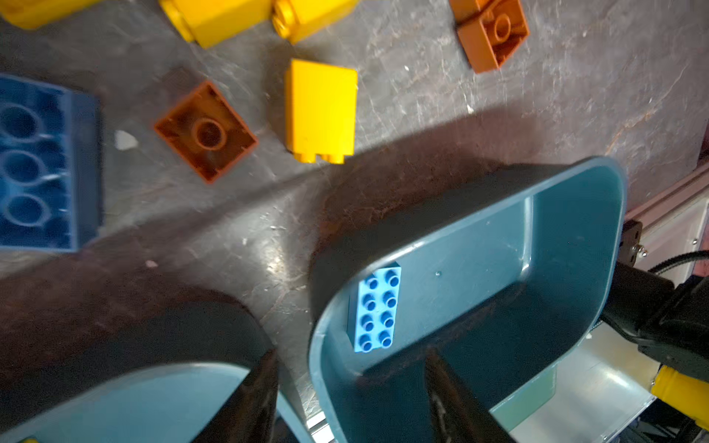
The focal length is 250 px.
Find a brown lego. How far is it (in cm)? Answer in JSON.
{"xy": [205, 131], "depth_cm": 12.1}
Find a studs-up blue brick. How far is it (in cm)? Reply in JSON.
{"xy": [372, 306], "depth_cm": 17.2}
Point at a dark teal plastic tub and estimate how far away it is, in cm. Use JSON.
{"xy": [503, 253], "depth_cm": 24.7}
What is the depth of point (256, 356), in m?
0.124
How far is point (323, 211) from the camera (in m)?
0.171
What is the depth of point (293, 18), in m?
0.112
